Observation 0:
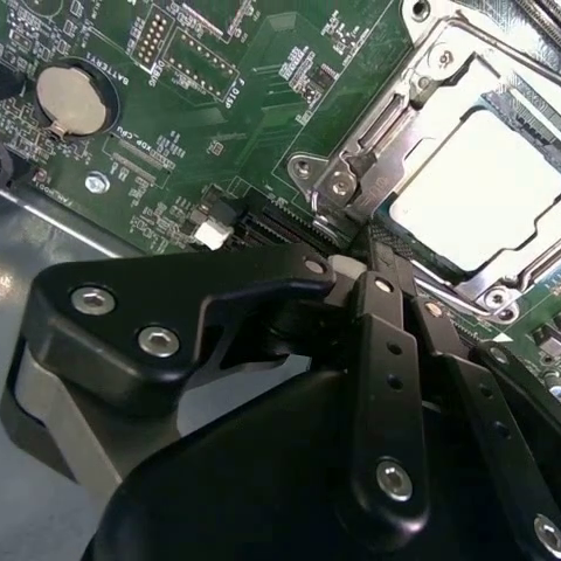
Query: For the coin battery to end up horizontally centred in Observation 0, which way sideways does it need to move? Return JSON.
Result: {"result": "right"}
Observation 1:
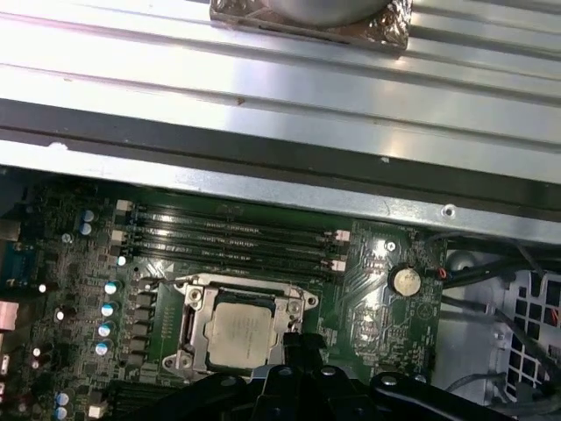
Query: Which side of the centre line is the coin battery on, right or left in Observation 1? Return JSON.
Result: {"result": "right"}
